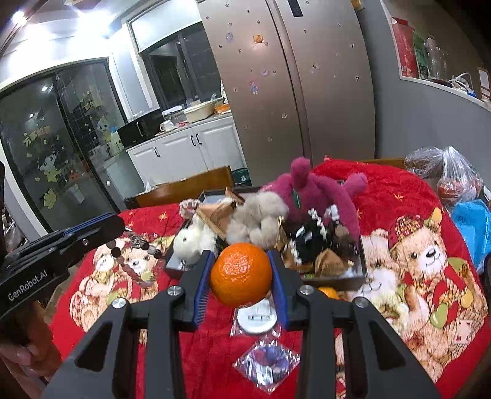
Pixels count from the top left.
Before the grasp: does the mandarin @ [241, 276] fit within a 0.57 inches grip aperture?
No.
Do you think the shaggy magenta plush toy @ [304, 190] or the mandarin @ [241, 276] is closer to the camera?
The mandarin.
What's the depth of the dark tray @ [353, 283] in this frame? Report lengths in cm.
Roughly 19.1 centimetres.
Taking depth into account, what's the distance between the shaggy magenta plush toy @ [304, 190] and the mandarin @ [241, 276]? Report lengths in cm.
Roughly 21.1 centimetres.
